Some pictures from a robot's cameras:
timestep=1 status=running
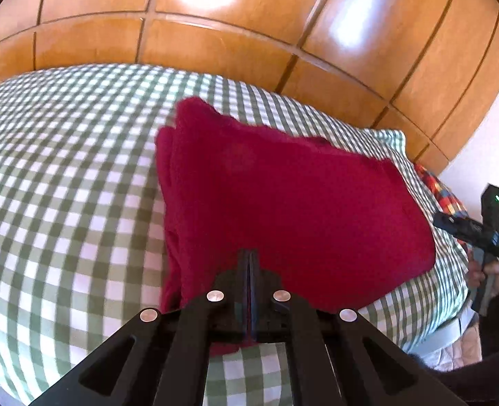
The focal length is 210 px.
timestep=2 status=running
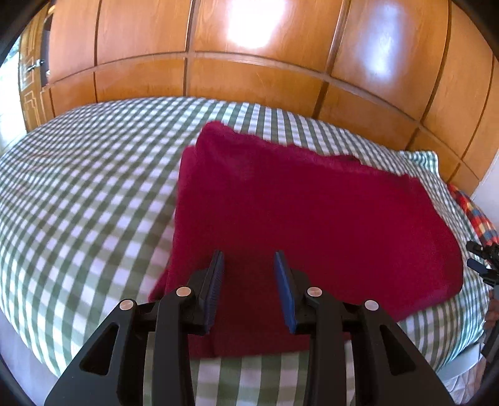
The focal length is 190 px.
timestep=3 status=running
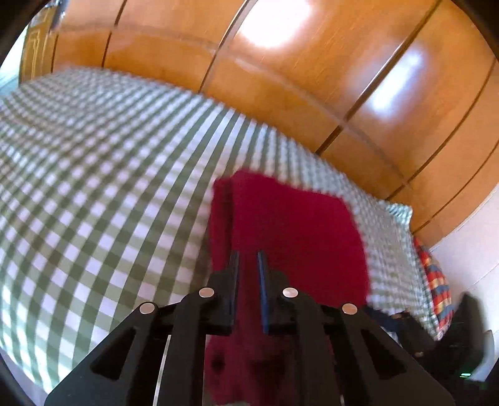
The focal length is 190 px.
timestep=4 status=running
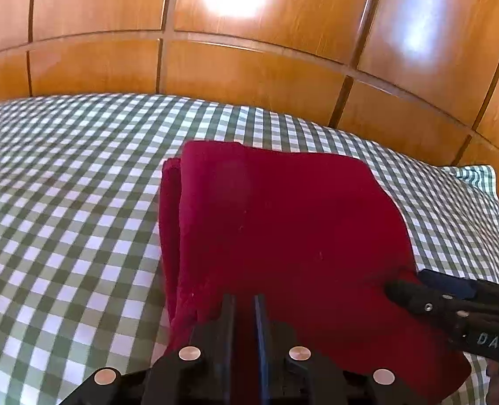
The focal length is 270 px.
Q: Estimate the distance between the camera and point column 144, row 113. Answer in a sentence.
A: The depth is 44 cm.
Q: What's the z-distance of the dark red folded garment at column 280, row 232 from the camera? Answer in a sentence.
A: That's 17 cm.
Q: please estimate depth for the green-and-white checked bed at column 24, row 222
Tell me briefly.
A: Close to 21 cm.
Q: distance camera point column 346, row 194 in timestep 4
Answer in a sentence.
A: It's 22 cm away.
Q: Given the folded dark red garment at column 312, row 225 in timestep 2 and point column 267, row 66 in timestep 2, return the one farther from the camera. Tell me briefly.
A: Point column 267, row 66 in timestep 2.
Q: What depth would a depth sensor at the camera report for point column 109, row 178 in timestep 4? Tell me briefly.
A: Approximately 29 cm.
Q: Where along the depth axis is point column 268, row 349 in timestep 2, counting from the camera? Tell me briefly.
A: Close to 11 cm.
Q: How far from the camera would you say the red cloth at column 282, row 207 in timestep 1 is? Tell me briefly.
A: 21 cm or so.
